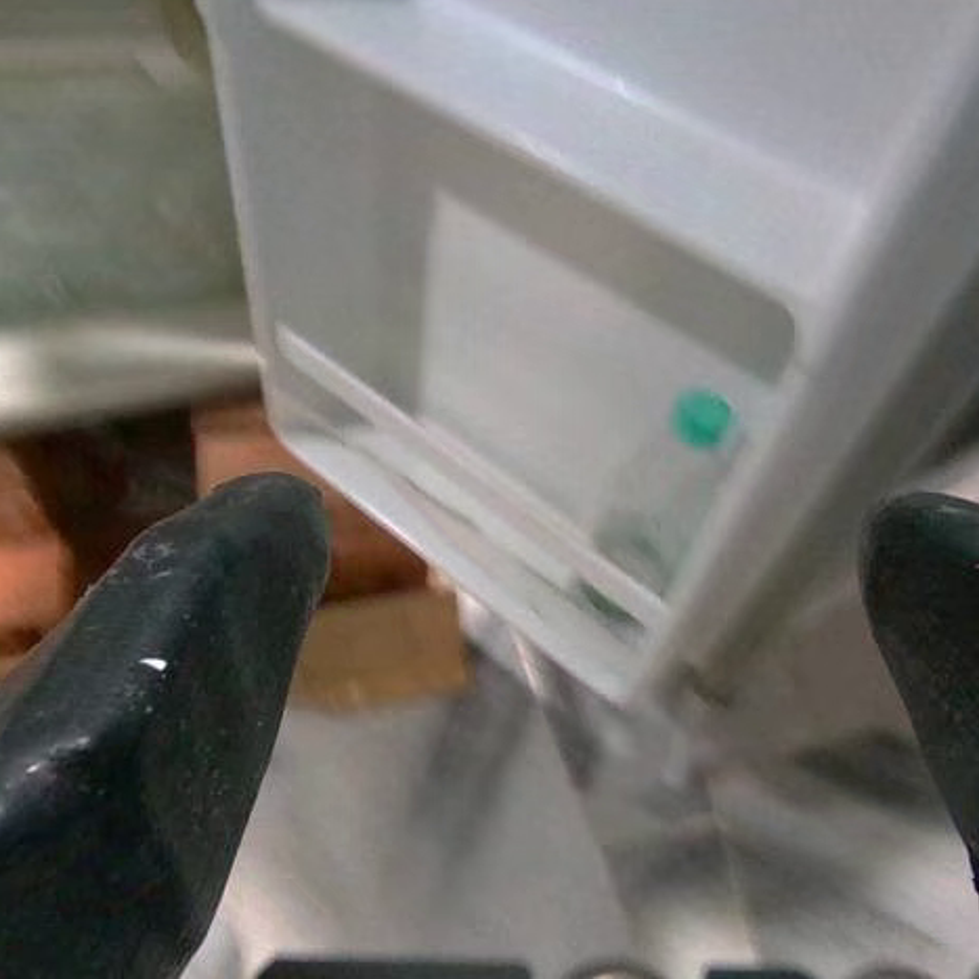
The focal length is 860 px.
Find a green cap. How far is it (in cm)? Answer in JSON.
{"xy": [701, 418], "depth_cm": 44.1}
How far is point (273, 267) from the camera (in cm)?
52.5
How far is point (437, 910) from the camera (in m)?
0.753
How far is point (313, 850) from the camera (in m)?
0.765
